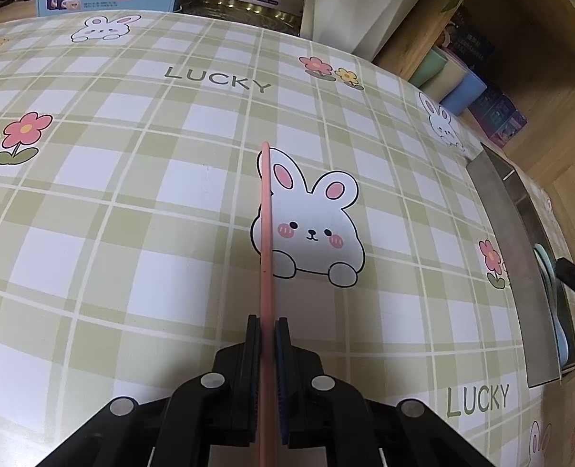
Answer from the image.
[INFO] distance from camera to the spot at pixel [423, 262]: 19 cm
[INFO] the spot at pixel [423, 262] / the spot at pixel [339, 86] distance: 21 cm
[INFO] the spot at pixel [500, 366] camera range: 17 cm
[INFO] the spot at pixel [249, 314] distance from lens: 12 cm
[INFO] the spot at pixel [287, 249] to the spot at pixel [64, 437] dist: 14 cm
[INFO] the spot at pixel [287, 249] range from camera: 16 cm
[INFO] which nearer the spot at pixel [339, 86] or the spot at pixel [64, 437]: The spot at pixel [64, 437]
